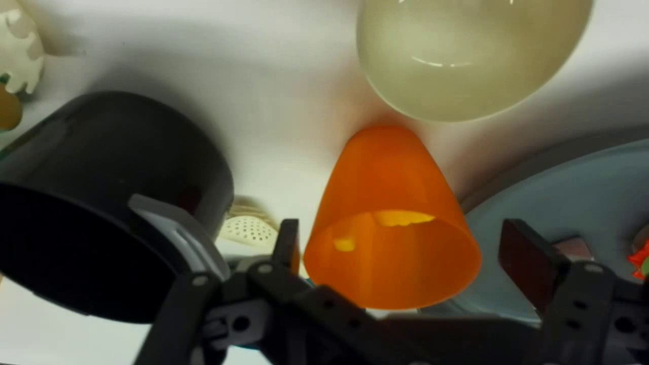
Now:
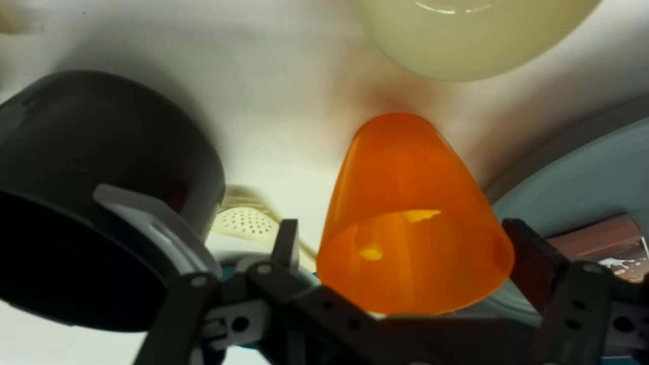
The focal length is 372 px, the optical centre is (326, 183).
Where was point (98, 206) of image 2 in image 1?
[131, 212]
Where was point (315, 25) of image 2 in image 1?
[320, 63]
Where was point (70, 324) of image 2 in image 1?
[86, 314]
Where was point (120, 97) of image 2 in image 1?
[148, 117]
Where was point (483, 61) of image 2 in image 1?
[459, 105]
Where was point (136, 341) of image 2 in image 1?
[135, 336]
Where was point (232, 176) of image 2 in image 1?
[240, 187]
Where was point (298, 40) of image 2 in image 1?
[305, 74]
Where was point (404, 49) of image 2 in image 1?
[393, 93]
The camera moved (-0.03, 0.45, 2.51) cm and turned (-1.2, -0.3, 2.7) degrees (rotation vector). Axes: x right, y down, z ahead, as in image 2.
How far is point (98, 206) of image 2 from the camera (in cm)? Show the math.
In image 1: (131, 212)
Lens distortion: small
Corrected for the turn = (131, 212) rotated by (1.2, 0.3, -2.7) degrees = (135, 213)
Disparity in x = 135 - 98 = 37 px
Pixels from centre = 135 - 326 = -191 px
Depth = (focal length * move right - pixels from centre * move ahead) / disparity = (372 * (-0.03) - (-191) * 2.51) / 37 = (-11.16 - (-479.41)) / 37 = 468.25 / 37 = 12.7 cm
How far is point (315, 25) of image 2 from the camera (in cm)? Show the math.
In image 1: (320, 63)
Lens distortion: small
Corrected for the turn = (320, 63) rotated by (1.2, 0.3, -2.7) degrees = (316, 55)
Disparity in y = 55 - 25 = 30 px
Pixels from centre = 55 - 183 = -128 px
Depth = (focal length * move down - pixels from centre * move ahead) / disparity = (372 * 0.45 - (-128) * 2.51) / 30 = (167.4 - (-321.28)) / 30 = 488.68 / 30 = 16.3 cm
